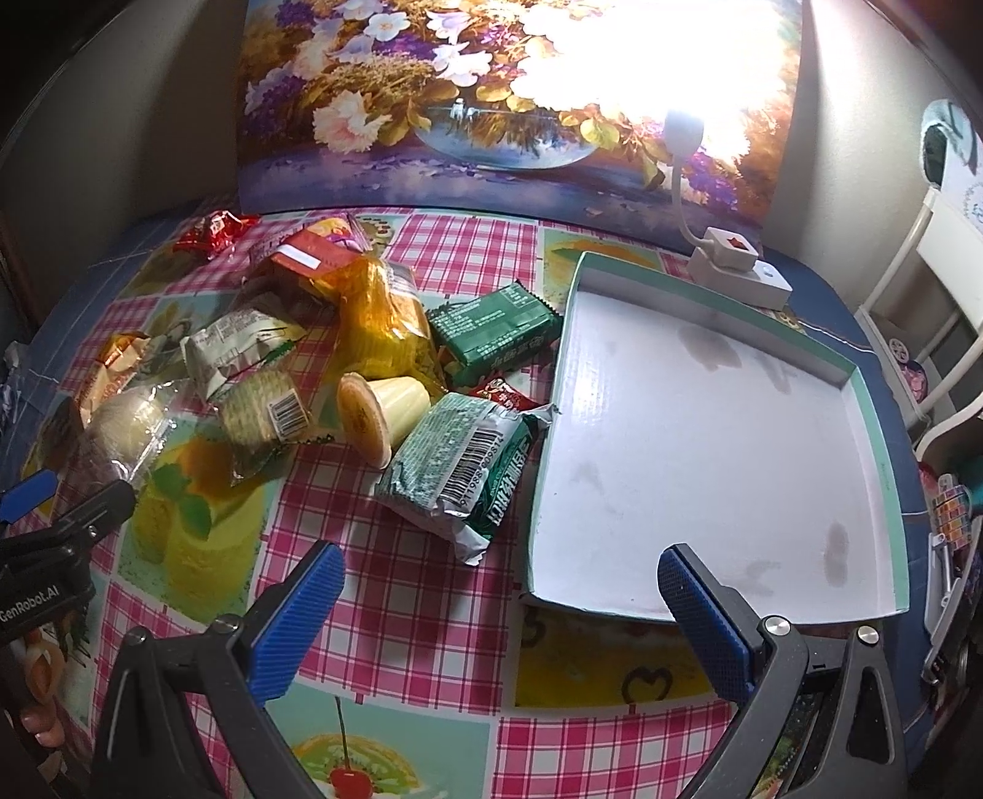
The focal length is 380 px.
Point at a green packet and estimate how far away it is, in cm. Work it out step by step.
Location: (452, 478)
Edges: (424, 529), (495, 402)
Size in pixels = sqrt((495 - 424)^2 + (529 - 402)^2) = 145 px
Physical size ≈ 6.0 cm
Depth = focal length * physical size / size in pixels = 380 * 6.0 / 145 = 15.7 cm
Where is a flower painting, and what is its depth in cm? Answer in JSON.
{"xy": [585, 117], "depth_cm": 24.8}
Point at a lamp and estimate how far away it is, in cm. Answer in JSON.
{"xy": [725, 265], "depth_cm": 26.9}
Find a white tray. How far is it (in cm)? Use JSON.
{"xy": [704, 425], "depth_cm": 21.4}
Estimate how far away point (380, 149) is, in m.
0.282
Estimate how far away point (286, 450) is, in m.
0.186
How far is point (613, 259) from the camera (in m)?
0.244
